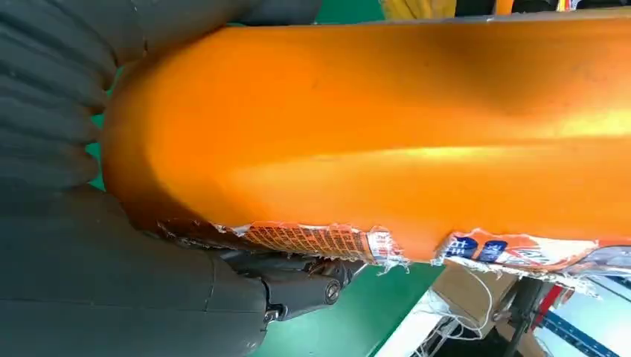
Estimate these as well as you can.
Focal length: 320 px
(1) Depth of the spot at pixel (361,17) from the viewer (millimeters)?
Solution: 278 millimeters.
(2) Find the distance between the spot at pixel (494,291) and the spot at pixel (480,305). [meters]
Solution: 0.041 meters.
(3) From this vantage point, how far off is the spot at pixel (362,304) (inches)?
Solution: 22.2 inches.
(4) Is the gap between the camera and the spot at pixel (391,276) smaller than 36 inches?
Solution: Yes.
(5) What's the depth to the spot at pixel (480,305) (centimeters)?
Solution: 68.1 centimeters.
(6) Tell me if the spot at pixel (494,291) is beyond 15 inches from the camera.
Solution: Yes.
